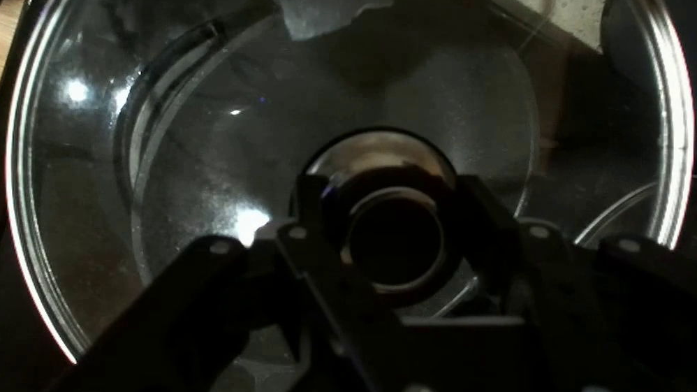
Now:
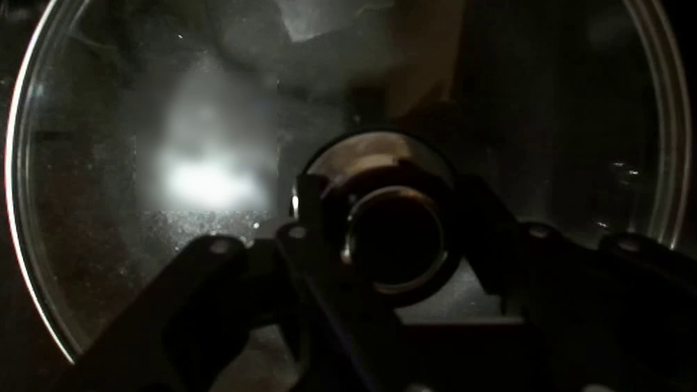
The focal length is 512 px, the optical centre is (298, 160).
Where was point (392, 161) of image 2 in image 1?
moved
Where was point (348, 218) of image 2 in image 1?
moved
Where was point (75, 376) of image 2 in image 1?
on the gripper
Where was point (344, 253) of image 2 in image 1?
moved
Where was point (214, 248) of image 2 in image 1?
on the gripper
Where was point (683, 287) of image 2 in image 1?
on the gripper
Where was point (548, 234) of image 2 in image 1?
on the gripper
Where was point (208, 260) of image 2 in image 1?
on the gripper
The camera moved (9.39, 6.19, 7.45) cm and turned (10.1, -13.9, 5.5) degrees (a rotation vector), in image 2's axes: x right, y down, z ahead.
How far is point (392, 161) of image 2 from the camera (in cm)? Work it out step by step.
Same point in image 1: it moved, so can't triangulate
Depth by eye ≈ 15.6 cm
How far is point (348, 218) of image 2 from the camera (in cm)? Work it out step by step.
Same point in image 1: it moved, so can't triangulate
Depth by eye ≈ 15.0 cm
